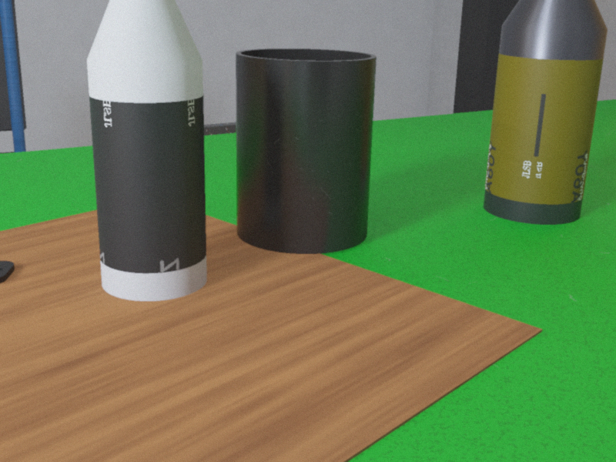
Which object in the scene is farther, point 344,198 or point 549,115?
point 549,115

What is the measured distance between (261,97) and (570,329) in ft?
0.684

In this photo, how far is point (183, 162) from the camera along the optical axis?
361 millimetres

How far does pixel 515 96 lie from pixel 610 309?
0.179m

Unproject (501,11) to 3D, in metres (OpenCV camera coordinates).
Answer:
(0.480, -0.545, 1.835)

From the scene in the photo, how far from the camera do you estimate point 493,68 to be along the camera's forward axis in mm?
1875

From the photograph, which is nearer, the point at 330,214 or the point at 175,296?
the point at 175,296

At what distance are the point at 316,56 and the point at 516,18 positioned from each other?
0.138 m

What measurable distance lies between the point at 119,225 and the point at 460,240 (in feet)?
0.737

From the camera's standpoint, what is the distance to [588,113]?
1.646ft

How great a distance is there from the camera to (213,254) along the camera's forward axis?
1.448ft

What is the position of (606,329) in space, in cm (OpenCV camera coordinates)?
(14.5, 4.8, 35.9)

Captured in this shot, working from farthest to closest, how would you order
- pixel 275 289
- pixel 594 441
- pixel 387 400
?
pixel 275 289, pixel 387 400, pixel 594 441

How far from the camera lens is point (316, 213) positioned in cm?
43.8

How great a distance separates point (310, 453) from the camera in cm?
25.6

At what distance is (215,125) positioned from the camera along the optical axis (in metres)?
2.157

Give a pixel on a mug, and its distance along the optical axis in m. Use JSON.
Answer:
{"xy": [303, 148], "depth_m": 0.425}

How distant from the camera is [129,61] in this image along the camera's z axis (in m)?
0.338
